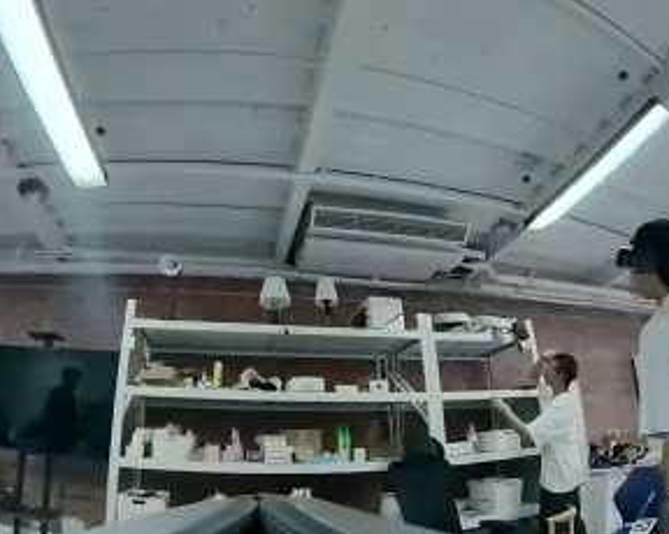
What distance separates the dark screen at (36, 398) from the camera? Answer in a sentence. The picture puts the dark screen at (36, 398) at a depth of 5.3 feet.
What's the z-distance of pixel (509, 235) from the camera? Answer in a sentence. The estimated depth of pixel (509, 235) from the camera is 10.0 feet.
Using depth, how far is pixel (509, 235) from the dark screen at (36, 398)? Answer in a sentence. Measured point to point, pixel (509, 235) and the dark screen at (36, 398) are 12.7 feet apart.
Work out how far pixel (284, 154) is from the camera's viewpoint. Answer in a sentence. The camera depth at pixel (284, 154) is 7.4 feet.
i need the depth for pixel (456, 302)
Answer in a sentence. From the lens, pixel (456, 302) is about 11.2 feet away.
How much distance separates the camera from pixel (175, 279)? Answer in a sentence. From where the picture was taken, pixel (175, 279) is about 9.1 feet away.
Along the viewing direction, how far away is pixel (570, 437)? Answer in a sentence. The range from the camera to pixel (570, 437) is 6.0 feet.
